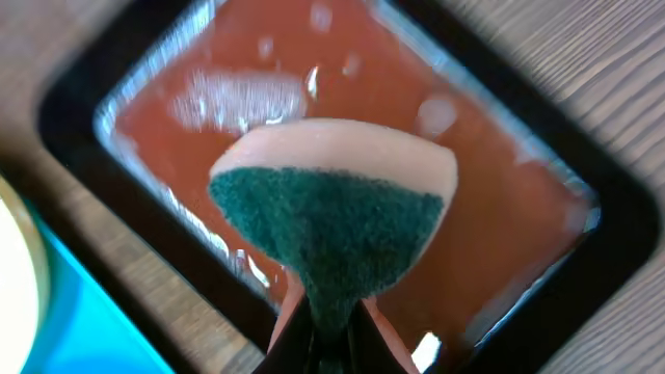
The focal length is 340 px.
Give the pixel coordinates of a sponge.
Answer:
(333, 209)

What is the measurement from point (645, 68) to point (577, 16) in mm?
51

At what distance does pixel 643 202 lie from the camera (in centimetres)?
16.6

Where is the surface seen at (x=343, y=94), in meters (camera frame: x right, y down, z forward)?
(0.008, -0.053, 0.194)

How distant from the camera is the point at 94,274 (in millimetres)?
201

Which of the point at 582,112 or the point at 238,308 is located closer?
the point at 238,308

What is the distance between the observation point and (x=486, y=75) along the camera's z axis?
0.181m

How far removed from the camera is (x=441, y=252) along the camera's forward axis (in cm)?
19.3

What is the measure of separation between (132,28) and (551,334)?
0.261 meters

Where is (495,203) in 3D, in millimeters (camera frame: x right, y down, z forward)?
(95, 10, 192)

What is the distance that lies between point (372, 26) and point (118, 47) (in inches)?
5.43

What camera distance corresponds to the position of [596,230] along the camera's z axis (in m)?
0.183

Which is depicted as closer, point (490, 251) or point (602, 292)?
point (602, 292)

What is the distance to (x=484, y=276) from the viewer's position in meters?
0.192

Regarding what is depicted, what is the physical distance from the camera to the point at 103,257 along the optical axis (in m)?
0.202

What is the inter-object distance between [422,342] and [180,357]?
14.4 centimetres

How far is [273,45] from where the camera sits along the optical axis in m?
0.195
